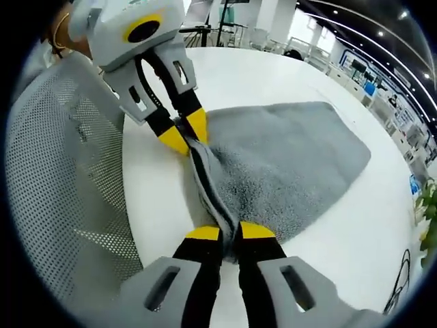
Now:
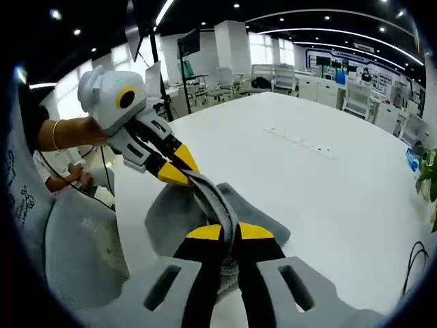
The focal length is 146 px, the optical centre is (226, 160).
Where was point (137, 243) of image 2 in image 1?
[153, 135]
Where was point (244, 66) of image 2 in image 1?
[281, 36]
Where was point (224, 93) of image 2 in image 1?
hidden
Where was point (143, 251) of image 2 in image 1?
[161, 146]
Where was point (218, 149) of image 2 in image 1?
[267, 77]
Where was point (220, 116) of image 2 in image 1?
[262, 58]
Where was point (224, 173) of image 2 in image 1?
[277, 95]
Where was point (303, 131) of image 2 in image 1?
[340, 102]
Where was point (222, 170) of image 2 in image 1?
[274, 92]
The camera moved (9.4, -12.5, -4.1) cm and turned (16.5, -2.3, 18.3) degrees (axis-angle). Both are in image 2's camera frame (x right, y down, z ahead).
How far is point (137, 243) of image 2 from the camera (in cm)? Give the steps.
Match in image 1: (153, 135)
Lens distortion: too large to triangulate
Estimated depth ~ 22.5 cm
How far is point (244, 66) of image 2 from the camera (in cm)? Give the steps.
Match in image 1: (281, 36)
Lens distortion: too large to triangulate
Estimated depth ~ 400.8 cm
